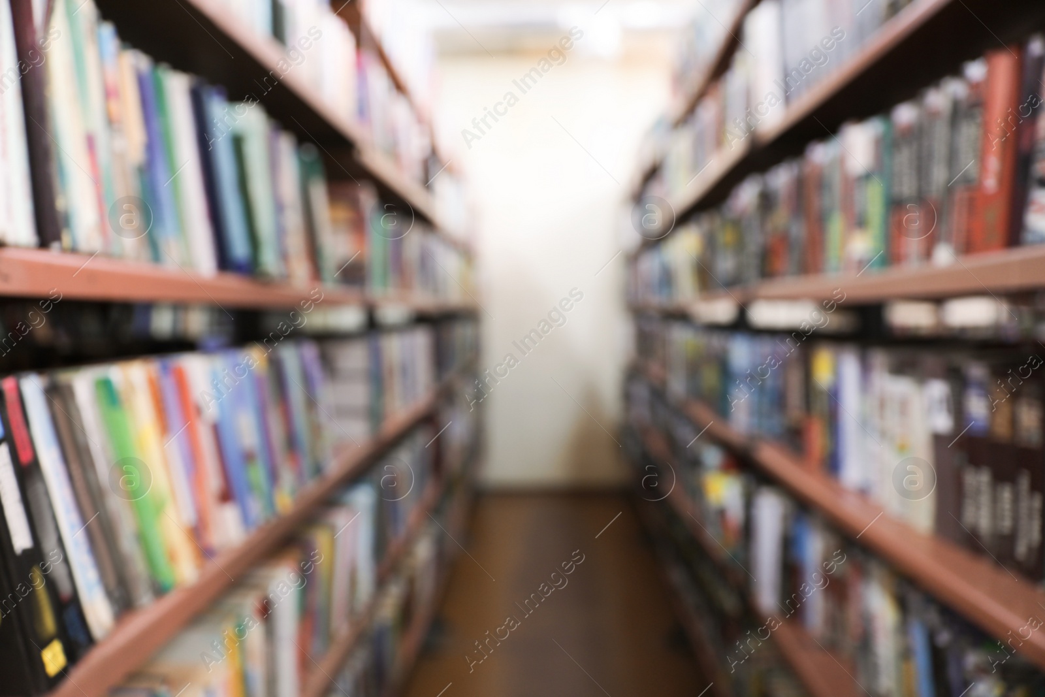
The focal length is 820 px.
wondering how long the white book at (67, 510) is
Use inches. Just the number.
8.7
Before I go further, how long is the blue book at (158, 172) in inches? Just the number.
8.1
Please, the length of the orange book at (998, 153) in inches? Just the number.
7.7
